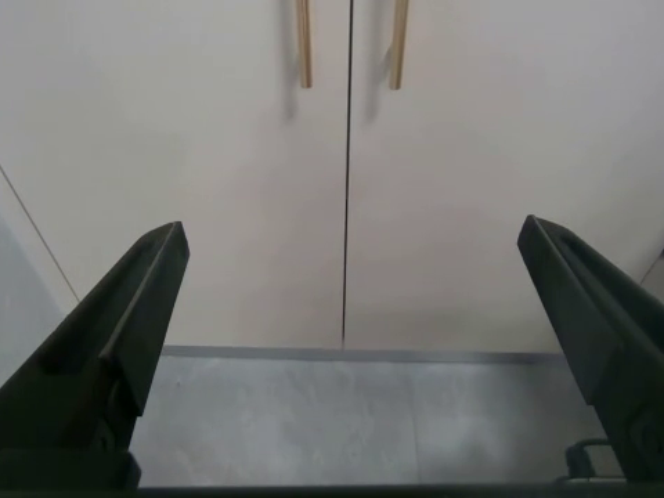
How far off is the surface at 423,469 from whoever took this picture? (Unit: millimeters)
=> The depth is 745 mm.
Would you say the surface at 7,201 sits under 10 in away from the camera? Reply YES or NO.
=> NO.
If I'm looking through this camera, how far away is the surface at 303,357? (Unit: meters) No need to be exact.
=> Its depth is about 0.89 m.
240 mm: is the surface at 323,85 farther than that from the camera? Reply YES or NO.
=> YES.
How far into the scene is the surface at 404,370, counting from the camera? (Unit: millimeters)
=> About 884 mm from the camera.
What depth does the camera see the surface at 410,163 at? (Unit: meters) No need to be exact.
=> Depth: 0.50 m.
